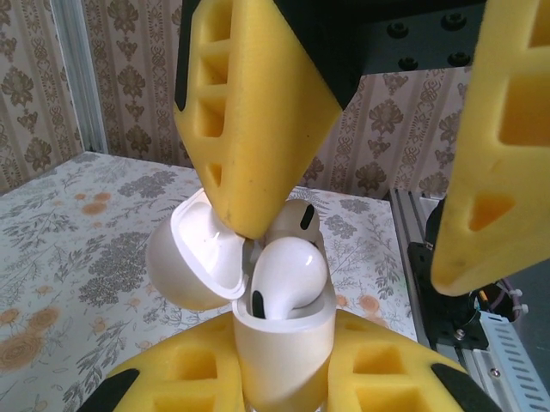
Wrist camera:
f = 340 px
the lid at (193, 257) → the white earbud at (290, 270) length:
19 mm.
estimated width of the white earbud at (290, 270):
15 mm.
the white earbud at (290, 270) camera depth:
66 mm.
